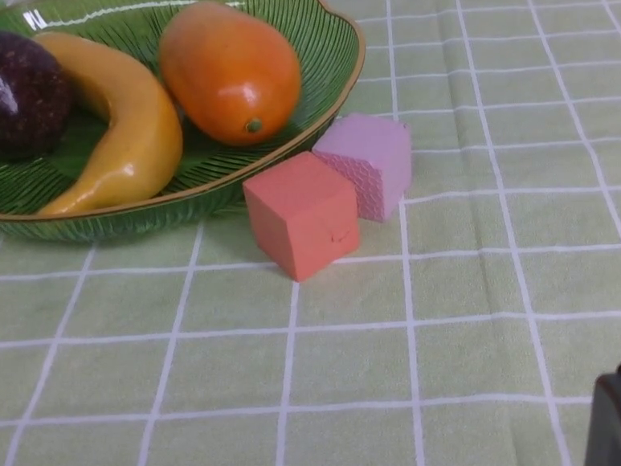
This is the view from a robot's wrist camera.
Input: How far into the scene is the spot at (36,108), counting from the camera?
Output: approx. 0.375 m
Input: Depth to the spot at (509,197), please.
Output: approx. 0.341 m
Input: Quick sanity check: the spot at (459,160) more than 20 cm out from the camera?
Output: yes
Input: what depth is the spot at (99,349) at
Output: approx. 0.299 m
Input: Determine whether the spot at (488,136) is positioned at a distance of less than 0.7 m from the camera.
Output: yes
